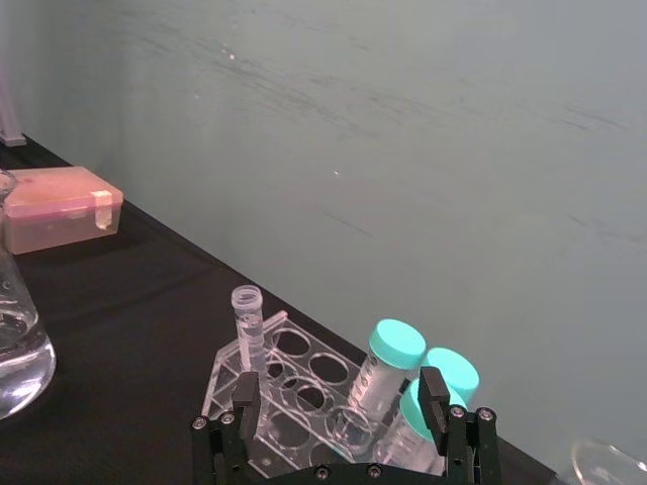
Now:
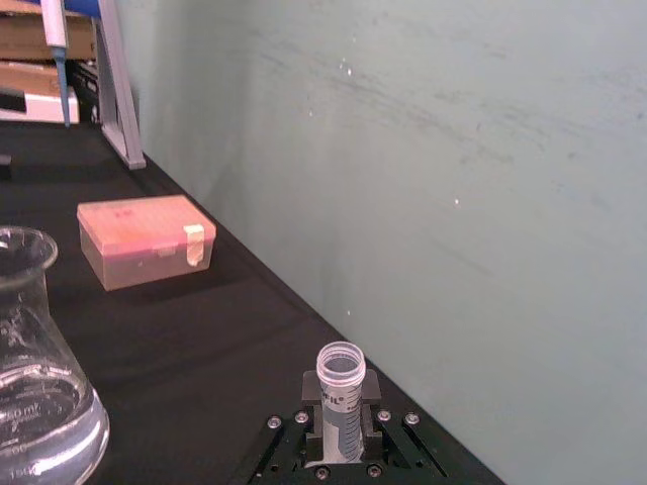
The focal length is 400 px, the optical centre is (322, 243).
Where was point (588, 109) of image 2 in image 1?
[428, 93]
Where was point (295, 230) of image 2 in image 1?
[188, 211]
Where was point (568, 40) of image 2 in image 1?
[410, 38]
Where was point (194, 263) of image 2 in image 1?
[103, 227]
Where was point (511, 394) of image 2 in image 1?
hidden
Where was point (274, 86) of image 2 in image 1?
[155, 68]
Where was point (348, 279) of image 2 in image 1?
[244, 252]
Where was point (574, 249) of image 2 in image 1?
[426, 204]
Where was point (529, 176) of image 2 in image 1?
[390, 147]
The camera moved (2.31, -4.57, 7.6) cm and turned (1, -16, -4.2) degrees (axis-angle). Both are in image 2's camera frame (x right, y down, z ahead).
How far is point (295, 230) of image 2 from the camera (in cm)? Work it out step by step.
In image 1: (188, 211)
Lens distortion: small
Without the rotation = (188, 211) rotated by (-1, 16, 4.2) degrees = (307, 214)
Parallax in y = 214 - 230 = -16 px
Pixels from centre = 214 - 243 = -29 px
Depth = (focal length * move down - pixels from centre * move ahead) / parallax = (400 * (-4.57) - (-29) * 7.6) / (-16) = (-1828 - (-220.4)) / (-16) = -1607.6 / (-16) = 100.5 cm
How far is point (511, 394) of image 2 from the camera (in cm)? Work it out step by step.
In image 1: hidden, so can't triangulate
Depth by eye ~ 67.1 cm
